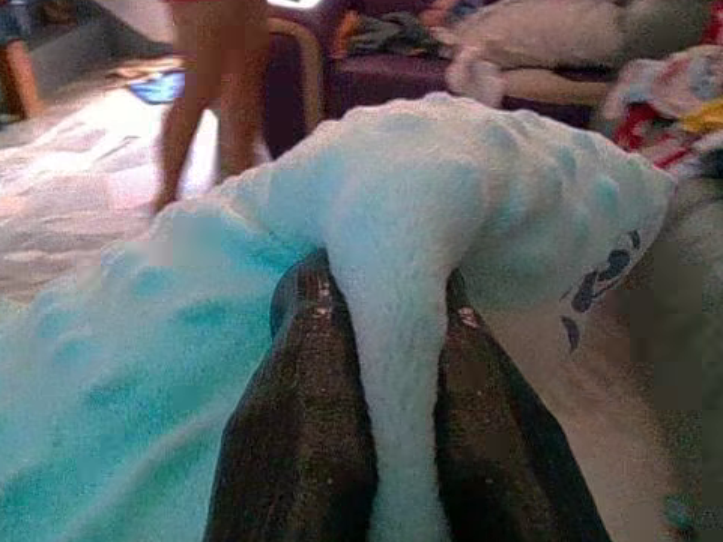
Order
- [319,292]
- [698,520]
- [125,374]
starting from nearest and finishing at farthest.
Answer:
1. [319,292]
2. [125,374]
3. [698,520]

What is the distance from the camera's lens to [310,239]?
0.339 feet

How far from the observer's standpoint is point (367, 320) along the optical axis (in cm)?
7.1

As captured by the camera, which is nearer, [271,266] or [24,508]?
[24,508]

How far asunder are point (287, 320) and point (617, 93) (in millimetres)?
1348

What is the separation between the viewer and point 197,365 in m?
0.102

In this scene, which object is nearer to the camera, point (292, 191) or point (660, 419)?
point (292, 191)

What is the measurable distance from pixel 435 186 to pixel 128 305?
0.219ft

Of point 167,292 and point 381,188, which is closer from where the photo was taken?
point 381,188

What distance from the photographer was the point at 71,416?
98mm

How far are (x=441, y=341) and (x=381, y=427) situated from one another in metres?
0.012

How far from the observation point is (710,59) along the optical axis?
1.138m

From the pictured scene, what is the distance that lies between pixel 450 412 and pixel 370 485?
0.011 meters

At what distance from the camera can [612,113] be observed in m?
1.269

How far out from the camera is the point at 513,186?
113mm

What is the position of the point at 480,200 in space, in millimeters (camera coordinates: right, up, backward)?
(17, 10, -91)

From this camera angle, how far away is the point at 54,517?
3.50 inches

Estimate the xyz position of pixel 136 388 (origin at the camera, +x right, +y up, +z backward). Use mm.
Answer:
(-37, -19, -99)

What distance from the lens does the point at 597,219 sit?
0.470 ft

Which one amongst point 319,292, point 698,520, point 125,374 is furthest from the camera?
point 698,520

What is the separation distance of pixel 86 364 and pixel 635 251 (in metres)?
0.134

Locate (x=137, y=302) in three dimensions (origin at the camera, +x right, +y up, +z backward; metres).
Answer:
(-0.044, -0.006, -0.116)

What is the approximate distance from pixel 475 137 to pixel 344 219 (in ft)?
0.133
